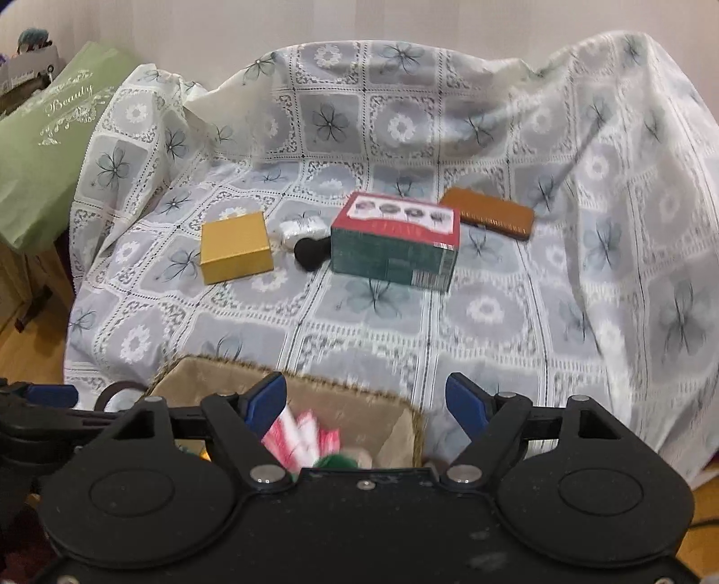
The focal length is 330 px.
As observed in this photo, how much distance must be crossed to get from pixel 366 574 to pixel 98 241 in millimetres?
551

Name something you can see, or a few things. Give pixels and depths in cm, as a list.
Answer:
- green plush (337, 461): 20.7 cm
- pink cloth (301, 438): 24.7 cm

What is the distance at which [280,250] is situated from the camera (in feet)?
1.35

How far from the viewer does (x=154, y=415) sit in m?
0.07

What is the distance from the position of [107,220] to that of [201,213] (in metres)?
0.16

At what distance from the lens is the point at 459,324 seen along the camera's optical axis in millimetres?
329

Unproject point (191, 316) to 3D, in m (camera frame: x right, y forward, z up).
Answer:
(-0.186, 0.319, -0.023)

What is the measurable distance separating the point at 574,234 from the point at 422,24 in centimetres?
41.4

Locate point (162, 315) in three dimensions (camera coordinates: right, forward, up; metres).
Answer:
(-0.221, 0.313, -0.021)

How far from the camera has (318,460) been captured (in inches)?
8.30

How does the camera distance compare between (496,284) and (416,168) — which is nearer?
(496,284)

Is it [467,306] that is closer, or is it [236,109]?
[467,306]

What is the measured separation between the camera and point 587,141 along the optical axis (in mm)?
412

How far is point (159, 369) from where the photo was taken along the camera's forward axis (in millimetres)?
287

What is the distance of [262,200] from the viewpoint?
1.651ft

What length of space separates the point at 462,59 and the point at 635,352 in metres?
0.47

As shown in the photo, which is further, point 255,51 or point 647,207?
point 255,51

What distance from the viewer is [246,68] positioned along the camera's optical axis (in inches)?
17.29
